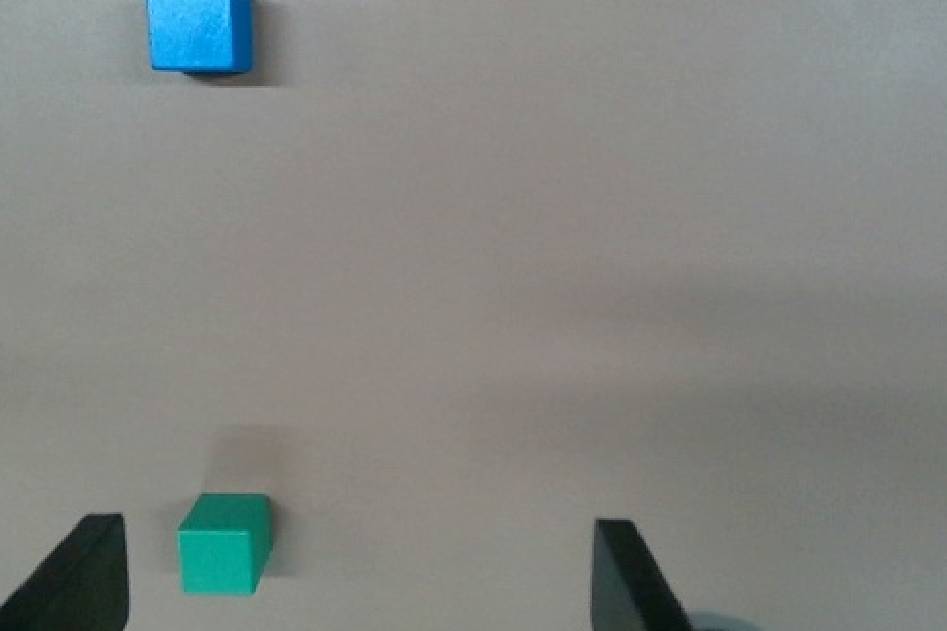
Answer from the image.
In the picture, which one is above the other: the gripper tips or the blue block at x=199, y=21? The blue block at x=199, y=21.
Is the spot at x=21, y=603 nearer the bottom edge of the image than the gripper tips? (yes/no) Yes.
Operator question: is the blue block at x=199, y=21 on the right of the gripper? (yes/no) No.
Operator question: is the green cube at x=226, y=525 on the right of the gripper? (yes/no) No.
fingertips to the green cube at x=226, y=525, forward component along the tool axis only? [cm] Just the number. 35
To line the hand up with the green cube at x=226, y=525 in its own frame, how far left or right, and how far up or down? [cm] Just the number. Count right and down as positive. [-12, 17]
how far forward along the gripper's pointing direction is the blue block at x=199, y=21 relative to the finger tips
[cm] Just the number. 31
